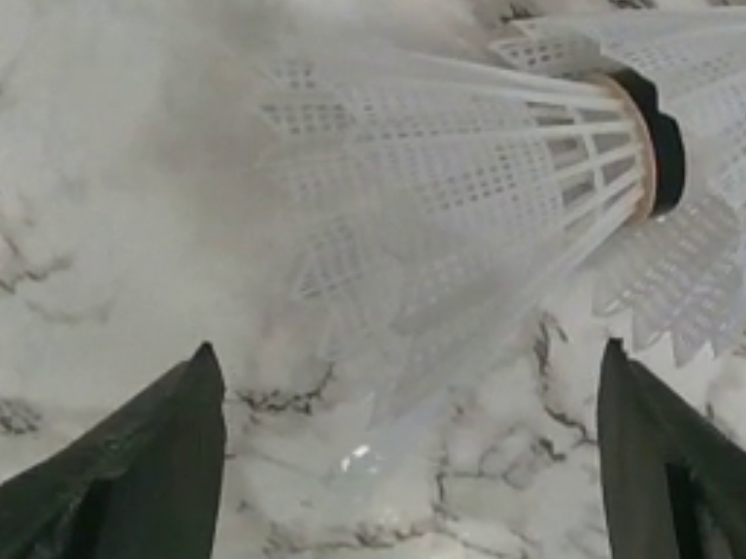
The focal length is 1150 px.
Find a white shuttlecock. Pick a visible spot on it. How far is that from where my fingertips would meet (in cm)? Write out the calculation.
Where the fingertips would meet: pixel (406, 387), depth: about 14.9 cm
White shuttlecock: pixel (482, 199), depth: about 18.6 cm
Ahead = object depth - fingertip depth = 18.6 - 14.9 = 3.7 cm
Right of the fingertips: about 1.1 cm
Down from the fingertips: about -2.6 cm
Distance = sqrt(ahead^2 + right^2 + down^2) = sqrt(3.7^2 + 1.1^2 + (-2.6)^2) = 4.7 cm
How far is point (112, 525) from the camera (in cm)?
9.9
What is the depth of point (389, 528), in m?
0.23
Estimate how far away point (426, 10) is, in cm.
20.5
